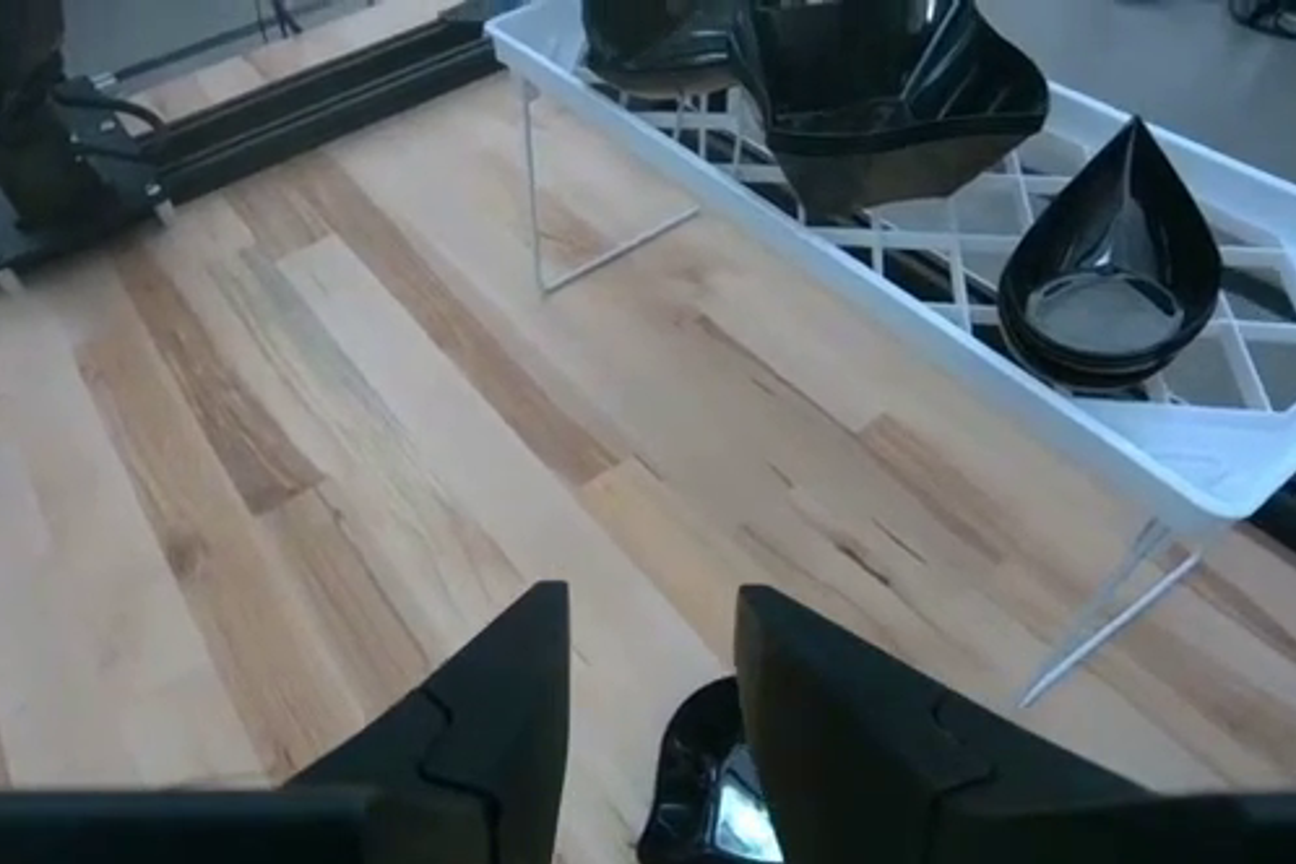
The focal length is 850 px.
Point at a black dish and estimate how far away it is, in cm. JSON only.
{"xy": [1112, 269], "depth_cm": 22.2}
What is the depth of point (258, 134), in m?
0.580
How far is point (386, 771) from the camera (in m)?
0.060
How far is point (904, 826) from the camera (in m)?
0.063
